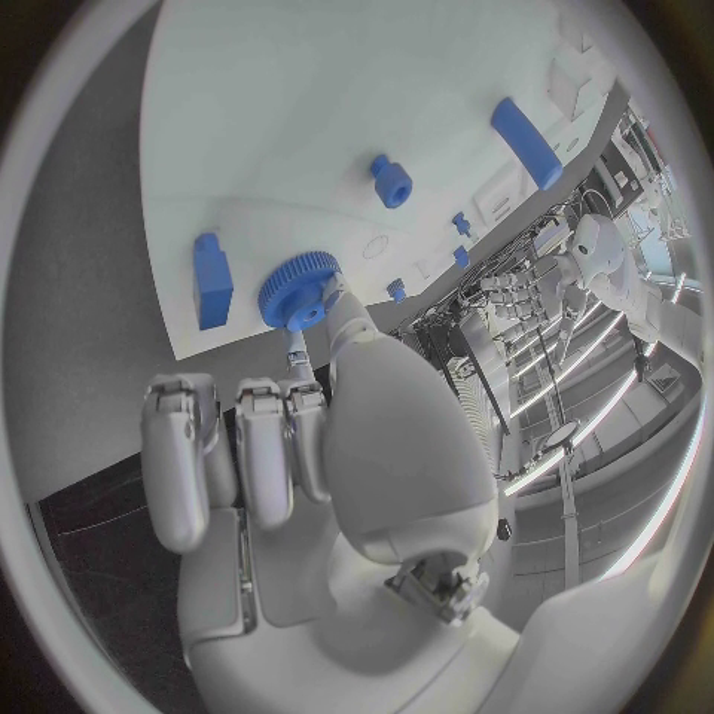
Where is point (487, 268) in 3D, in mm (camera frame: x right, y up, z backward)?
(430, 223, -516)

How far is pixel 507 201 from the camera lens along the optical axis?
16.4cm

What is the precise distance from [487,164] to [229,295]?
0.629 ft

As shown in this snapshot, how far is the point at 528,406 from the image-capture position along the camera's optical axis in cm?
320.7

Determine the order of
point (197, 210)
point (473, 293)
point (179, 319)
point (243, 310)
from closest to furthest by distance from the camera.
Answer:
point (197, 210)
point (179, 319)
point (243, 310)
point (473, 293)

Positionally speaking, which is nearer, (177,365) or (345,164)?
(345,164)

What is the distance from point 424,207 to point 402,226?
21 mm

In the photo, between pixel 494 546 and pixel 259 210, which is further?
pixel 494 546

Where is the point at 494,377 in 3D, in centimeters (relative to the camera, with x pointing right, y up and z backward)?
(54.5, -6.0, -63.6)

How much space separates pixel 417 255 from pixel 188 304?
0.213m

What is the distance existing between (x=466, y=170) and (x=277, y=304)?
155 millimetres

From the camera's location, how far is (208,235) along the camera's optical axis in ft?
0.207

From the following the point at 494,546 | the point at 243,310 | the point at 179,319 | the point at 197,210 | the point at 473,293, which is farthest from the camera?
the point at 494,546

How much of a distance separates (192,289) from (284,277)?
5.1cm

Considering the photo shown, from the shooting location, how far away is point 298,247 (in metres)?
0.105

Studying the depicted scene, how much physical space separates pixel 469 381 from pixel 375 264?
1854 millimetres

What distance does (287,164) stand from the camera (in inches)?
1.99

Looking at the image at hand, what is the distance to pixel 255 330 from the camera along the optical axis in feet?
0.512

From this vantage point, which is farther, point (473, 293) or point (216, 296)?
point (473, 293)

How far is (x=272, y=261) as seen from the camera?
0.102 m

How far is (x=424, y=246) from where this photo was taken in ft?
0.631

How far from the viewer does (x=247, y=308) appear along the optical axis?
12.4 cm

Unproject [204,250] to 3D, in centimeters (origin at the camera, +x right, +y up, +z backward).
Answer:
(-5.5, 3.3, -6.0)
